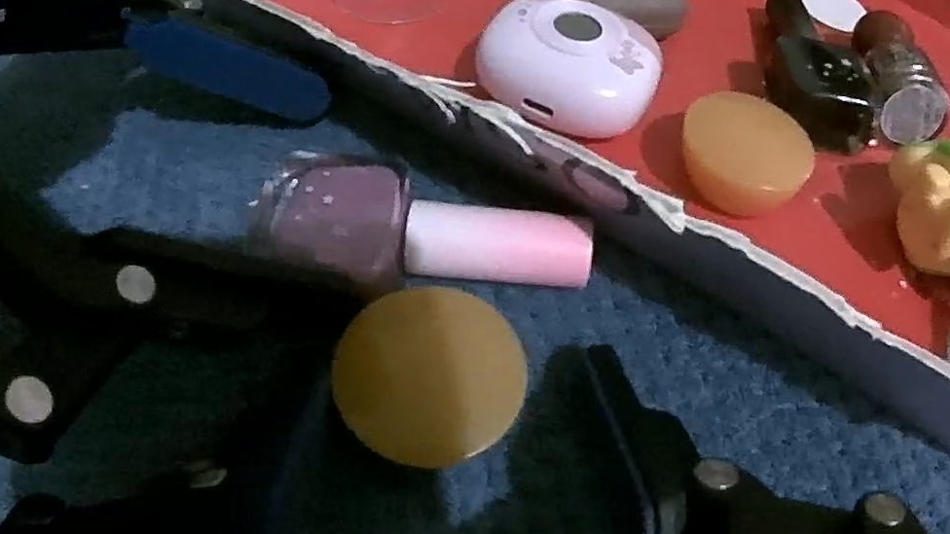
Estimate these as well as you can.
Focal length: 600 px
Find the true width of the round tan soap-like puck near (425, 366).
Answer:
3.7 centimetres
Compute the depth of the round tan soap-like puck near (425, 366) in camera coordinates.
Answer:
11.1 centimetres
